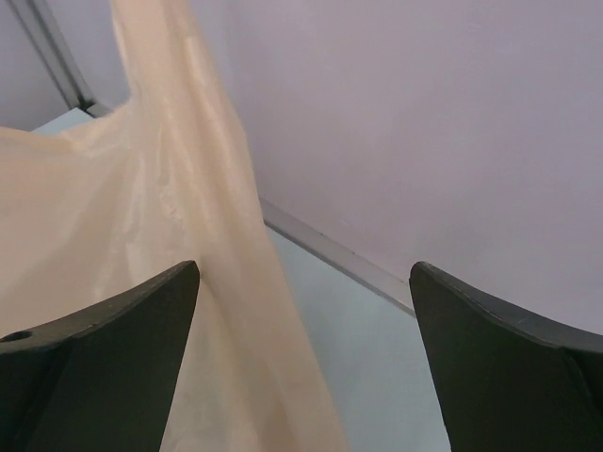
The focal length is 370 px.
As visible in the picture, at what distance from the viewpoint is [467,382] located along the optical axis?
0.322ft

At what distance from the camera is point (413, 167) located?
9.93 inches

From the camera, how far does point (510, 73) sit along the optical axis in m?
0.183

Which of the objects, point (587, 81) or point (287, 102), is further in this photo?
point (287, 102)

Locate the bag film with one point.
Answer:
(141, 207)

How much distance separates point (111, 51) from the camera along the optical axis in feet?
1.315

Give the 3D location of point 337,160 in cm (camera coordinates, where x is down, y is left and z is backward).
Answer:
(-4.9, -2.9, -29.0)

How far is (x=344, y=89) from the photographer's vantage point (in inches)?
9.70

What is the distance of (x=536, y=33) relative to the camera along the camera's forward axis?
6.56 inches

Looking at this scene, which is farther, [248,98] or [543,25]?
[248,98]

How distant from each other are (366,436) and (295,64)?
27.7 centimetres

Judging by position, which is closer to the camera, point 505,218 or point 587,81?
point 587,81

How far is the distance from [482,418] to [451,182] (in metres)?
0.178

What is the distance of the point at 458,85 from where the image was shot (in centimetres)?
20.1

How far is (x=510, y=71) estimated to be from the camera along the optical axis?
0.597ft

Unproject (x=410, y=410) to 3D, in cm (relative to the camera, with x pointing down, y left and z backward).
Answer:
(14.9, -8.7, -28.8)

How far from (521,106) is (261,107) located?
0.191 meters
